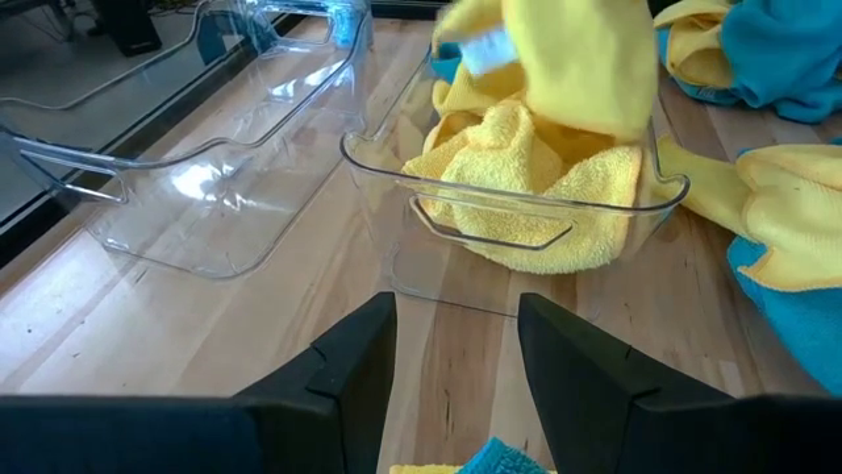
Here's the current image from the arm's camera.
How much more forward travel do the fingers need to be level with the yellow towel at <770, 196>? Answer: 158mm
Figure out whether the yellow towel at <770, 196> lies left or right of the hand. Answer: Right
